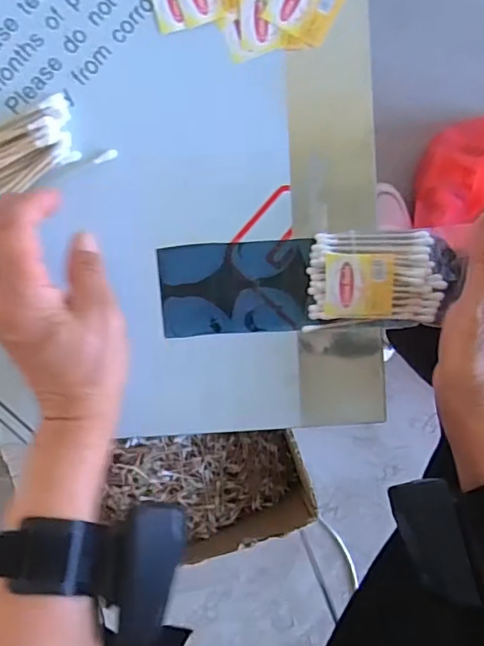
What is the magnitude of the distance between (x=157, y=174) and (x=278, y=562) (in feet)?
2.12

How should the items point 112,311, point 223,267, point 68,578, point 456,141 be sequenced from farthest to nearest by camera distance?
point 456,141, point 223,267, point 112,311, point 68,578

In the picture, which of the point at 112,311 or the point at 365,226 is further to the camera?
the point at 365,226

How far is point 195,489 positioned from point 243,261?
439mm

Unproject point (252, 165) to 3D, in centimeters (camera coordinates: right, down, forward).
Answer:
(0.7, -10.3, 36.8)

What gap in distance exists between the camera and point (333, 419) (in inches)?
14.48

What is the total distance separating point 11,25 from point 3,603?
13.60 inches

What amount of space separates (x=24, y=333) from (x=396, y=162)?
72.5cm

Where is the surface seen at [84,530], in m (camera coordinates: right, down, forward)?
(-0.080, 0.106, 0.270)

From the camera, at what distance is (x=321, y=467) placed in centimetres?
82.6

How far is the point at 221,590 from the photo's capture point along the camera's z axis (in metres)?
0.78

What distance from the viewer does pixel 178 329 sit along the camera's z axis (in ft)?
1.19

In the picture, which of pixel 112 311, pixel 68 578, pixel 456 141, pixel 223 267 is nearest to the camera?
pixel 68 578

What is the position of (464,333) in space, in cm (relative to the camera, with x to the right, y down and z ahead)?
(12.6, 0.7, 31.2)

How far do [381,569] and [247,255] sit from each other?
0.784 ft

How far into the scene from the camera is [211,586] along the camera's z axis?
78.3cm

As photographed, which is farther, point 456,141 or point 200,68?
point 456,141

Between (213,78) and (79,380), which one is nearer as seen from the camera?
(79,380)

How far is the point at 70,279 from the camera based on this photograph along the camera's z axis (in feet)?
0.99

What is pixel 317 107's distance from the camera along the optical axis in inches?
14.47

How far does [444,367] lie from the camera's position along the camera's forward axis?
0.32 meters

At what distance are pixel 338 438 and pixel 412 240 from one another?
0.54m

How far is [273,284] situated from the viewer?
1.207 feet
